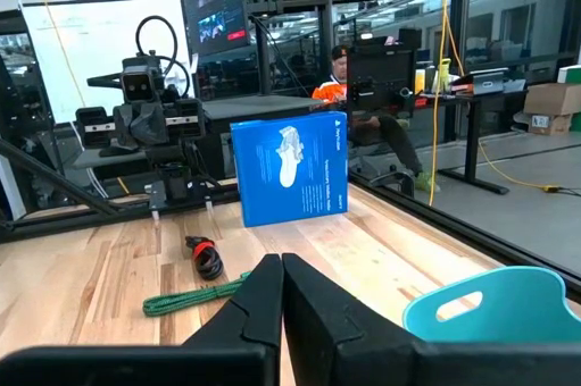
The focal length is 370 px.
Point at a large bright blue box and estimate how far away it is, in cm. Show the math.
Location: (291, 154)
Endpoints: (237, 175), (347, 162)
Apparent size = √((347 - 237)² + (175 - 162)²) = 111 px
Actual size ≈ 18.4 cm
Distance = focal length · actual size / apparent size = 370 · 18.4 / 111 = 61.3 cm
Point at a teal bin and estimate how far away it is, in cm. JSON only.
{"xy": [523, 316], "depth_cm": 24.5}
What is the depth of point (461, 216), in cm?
242.8
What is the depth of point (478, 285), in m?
0.249
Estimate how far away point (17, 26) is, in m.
2.990
